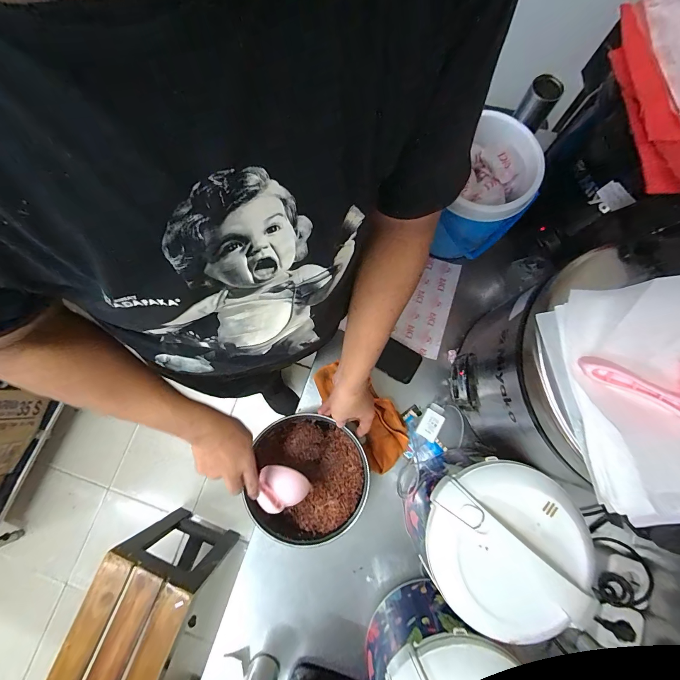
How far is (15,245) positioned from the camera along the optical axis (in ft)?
0.626

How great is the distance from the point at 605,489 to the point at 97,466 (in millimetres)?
1712

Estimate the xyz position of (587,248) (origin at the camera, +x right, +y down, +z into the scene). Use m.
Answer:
(0.461, -0.172, 0.611)

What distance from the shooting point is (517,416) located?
19.23 inches

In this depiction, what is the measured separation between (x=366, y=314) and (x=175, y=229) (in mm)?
317

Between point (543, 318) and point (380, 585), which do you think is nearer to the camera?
point (543, 318)

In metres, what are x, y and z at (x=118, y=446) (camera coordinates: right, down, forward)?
(-0.970, 0.466, 1.431)

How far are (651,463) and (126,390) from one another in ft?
1.996

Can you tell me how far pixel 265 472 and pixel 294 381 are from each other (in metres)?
0.927

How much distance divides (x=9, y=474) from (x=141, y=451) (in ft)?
1.379

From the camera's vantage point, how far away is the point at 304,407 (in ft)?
2.438

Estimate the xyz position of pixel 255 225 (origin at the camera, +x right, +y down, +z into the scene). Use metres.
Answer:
(-0.060, -0.082, 0.234)

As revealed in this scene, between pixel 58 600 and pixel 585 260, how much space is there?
203.9 cm

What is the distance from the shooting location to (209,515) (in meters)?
1.387

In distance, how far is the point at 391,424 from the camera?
0.701 meters

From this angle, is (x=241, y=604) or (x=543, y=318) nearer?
(x=543, y=318)

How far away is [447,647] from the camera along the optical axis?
18.95 inches

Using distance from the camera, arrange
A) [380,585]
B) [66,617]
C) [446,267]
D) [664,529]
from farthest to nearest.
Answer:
[66,617]
[446,267]
[380,585]
[664,529]

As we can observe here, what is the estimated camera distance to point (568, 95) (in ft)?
2.161

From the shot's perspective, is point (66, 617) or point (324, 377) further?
point (66, 617)

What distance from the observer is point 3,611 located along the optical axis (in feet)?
4.195

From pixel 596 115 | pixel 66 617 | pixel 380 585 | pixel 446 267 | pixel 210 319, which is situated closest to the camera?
pixel 210 319

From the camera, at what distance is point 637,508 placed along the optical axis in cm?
33.3
